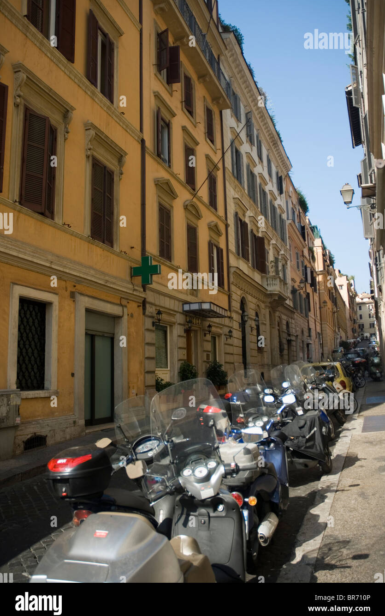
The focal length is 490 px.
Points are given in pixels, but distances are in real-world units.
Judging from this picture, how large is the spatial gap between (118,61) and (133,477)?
501 inches

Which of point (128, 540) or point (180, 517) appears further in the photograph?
point (180, 517)

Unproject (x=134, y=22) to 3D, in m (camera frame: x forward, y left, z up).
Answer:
(14.51, 1.72, 8.46)

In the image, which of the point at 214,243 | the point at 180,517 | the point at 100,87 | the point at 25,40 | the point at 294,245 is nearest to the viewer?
the point at 180,517

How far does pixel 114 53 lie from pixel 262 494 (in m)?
12.7

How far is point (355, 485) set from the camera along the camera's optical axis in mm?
5945

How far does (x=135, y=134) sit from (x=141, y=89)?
169cm

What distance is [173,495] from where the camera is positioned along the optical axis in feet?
11.9

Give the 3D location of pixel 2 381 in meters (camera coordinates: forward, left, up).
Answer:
(8.21, 3.17, -1.22)

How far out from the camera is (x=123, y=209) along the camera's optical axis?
12.9 meters

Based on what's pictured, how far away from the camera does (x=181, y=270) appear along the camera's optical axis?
54.4 ft

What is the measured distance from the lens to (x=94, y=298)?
11.2 meters

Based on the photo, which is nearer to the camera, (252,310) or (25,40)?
(25,40)

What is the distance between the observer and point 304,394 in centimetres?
935

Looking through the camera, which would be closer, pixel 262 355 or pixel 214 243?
pixel 214 243

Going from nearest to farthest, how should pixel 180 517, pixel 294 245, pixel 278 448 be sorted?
1. pixel 180 517
2. pixel 278 448
3. pixel 294 245

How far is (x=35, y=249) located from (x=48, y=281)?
2.40 ft

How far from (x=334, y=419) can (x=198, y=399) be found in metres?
8.47

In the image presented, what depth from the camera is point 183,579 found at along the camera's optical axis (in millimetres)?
1971

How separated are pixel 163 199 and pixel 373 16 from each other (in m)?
8.02

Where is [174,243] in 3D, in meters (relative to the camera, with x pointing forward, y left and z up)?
(16.17, 0.61, 2.13)

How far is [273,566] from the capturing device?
154 inches

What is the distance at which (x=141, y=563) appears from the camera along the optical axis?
179 centimetres
